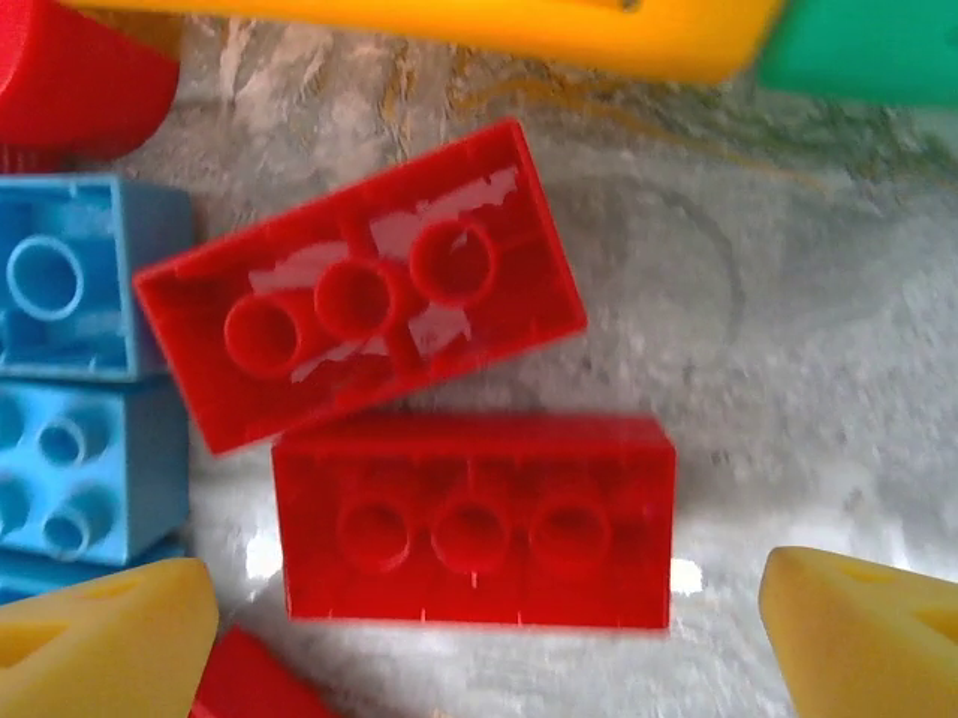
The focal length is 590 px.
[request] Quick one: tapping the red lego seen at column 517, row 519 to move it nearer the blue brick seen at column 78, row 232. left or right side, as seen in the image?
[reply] right
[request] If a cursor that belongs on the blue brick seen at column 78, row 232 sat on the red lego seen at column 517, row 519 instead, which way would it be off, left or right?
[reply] right
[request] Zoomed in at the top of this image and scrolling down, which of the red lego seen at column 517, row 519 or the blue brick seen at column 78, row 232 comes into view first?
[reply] the blue brick
